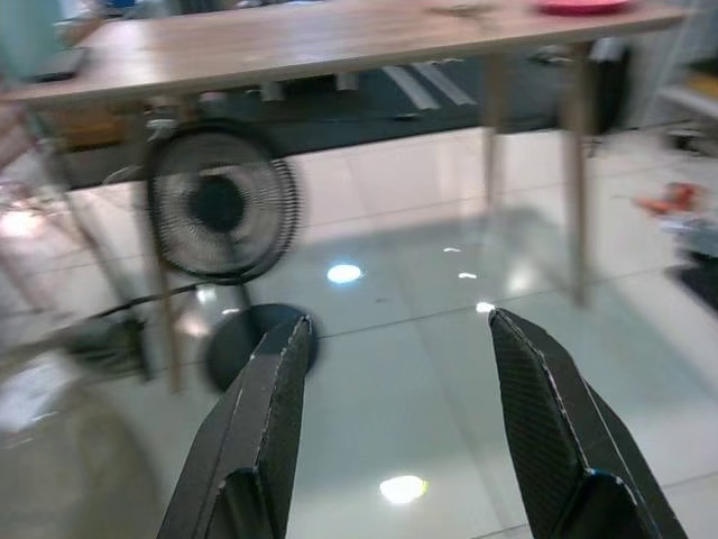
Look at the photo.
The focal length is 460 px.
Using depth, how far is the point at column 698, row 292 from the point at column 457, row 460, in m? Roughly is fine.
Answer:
0.78
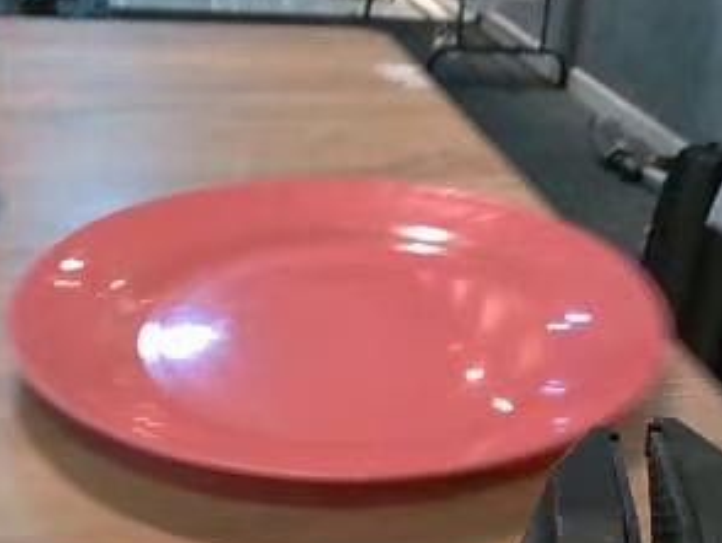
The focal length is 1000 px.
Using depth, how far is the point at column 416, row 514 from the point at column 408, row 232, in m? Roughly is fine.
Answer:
0.17
